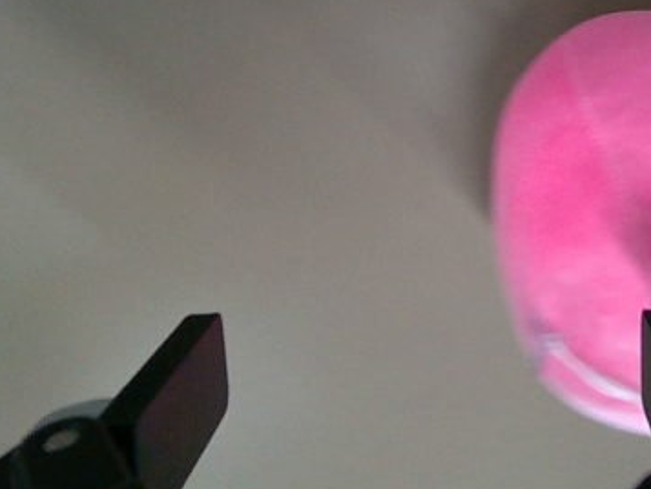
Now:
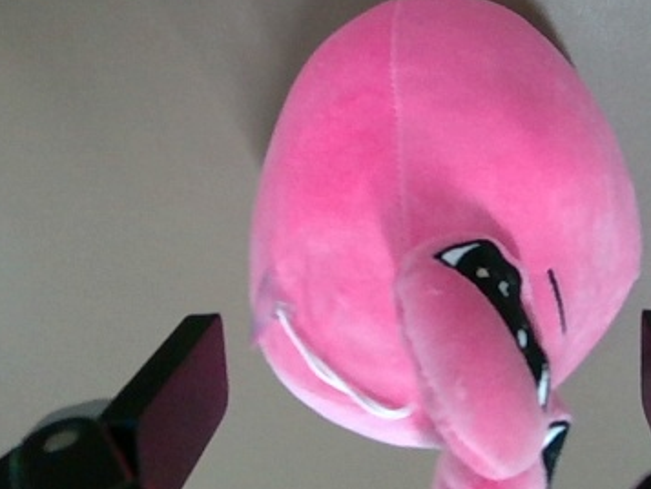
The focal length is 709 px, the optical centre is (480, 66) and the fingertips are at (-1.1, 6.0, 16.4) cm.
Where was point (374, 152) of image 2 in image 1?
[592, 181]
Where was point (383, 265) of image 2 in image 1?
[634, 280]
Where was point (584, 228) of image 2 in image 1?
out of view
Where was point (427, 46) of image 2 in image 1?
[607, 72]
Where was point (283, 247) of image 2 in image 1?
[539, 286]
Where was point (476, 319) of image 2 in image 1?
out of view
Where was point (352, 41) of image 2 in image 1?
[539, 86]
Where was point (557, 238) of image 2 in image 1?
out of view
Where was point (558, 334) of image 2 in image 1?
out of view
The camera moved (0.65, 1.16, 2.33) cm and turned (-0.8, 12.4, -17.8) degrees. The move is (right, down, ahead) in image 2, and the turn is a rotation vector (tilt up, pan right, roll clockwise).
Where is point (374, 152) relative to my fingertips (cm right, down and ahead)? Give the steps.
Match in image 1: (592, 181)
Lens distortion: small
With the camera's turn undone = (592, 181) rotated by (0.8, -12.4, 17.8) degrees = (401, 175)
Disparity in x = 401 - 374 = 27 px
Pixels from centre = 401 - 480 = -79 px
Depth = (focal length × move right - pixels from centre × move ahead) / disparity = (709 × 0.65 - (-79) × 2.33) / 27 = (460.85 - (-184.07)) / 27 = 644.92 / 27 = 23.9 cm
Right of the camera = (x - centre x) × depth / focal length = (374 - 480) × 23.9 / 709 = -3.6 cm
Down from the camera = (y - centre y) × depth / focal length = (152 - 66) × 23.9 / 709 = 2.9 cm
From the fingertips = (right, down, depth) - fingertips = (-3.6, 2.9, 23.9) - (-1.1, 6.0, 16.4) = (-2.5, -3.1, 7.5) cm
Between the fingers? no
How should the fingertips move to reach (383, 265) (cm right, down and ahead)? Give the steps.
Match in image 1: (634, 280)
Lens distortion: small
With the camera's turn undone = (634, 280) rotated by (0.8, -12.4, 17.8) degrees = (411, 279)
Disparity in x = 411 - 383 = 28 px
Pixels from centre = 411 - 480 = -69 px
Depth = (focal length × move right - pixels from centre × move ahead) / disparity = (709 × 0.65 - (-69) × 2.33) / 28 = (460.85 - (-160.77)) / 28 = 621.62 / 28 = 22.2 cm
Right of the camera = (x - centre x) × depth / focal length = (383 - 480) × 22.2 / 709 = -3.0 cm
Down from the camera = (y - centre y) × depth / focal length = (265 - 66) × 22.2 / 709 = 6.2 cm
From the fingertips = (right, down, depth) - fingertips = (-3.0, 6.2, 22.2) - (-1.1, 6.0, 16.4) = (-1.9, 0.2, 5.8) cm
Between the fingers? no
